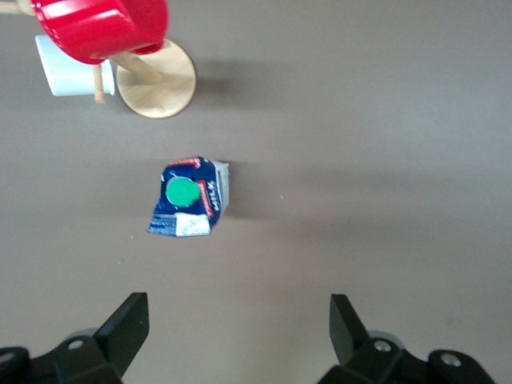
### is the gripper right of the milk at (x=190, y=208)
yes

